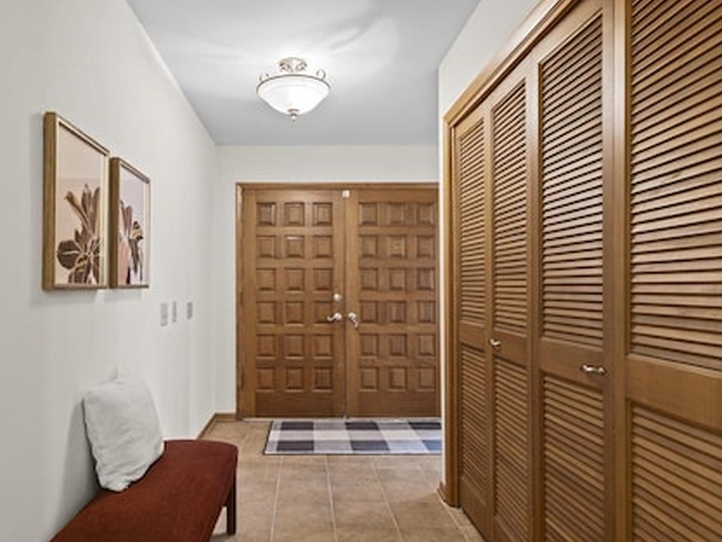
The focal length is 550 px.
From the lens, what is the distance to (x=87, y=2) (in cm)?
197

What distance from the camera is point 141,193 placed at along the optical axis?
8.50ft

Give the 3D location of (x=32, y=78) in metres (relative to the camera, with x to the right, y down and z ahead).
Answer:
(-0.97, -0.56, 1.56)

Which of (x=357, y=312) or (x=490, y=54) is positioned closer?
(x=490, y=54)

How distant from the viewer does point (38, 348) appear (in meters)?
1.58

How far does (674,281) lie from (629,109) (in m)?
0.48

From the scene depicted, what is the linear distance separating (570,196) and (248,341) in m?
3.67

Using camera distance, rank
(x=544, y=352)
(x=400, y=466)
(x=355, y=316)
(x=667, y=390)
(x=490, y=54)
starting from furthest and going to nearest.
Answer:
(x=355, y=316) > (x=400, y=466) > (x=490, y=54) > (x=544, y=352) > (x=667, y=390)

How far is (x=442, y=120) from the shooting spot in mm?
3205

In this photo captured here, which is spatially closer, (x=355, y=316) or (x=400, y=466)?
(x=400, y=466)

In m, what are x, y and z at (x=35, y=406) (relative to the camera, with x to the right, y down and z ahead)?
(-0.97, 0.40, 1.55)

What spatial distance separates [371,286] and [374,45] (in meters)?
2.47

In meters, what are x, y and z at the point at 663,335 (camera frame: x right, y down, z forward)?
(0.71, 0.15, 1.36)

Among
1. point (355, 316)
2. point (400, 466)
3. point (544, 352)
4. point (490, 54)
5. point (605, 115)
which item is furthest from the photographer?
point (355, 316)

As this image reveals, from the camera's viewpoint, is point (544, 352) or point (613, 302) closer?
point (613, 302)

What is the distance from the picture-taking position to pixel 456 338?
299 centimetres

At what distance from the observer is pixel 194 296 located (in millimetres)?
4107

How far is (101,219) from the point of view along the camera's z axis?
6.83 feet

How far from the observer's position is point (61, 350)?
173 cm

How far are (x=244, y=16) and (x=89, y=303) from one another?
1.54 meters

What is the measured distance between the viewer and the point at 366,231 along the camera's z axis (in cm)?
511

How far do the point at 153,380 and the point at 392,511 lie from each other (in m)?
1.45

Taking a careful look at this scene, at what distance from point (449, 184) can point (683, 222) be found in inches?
73.2
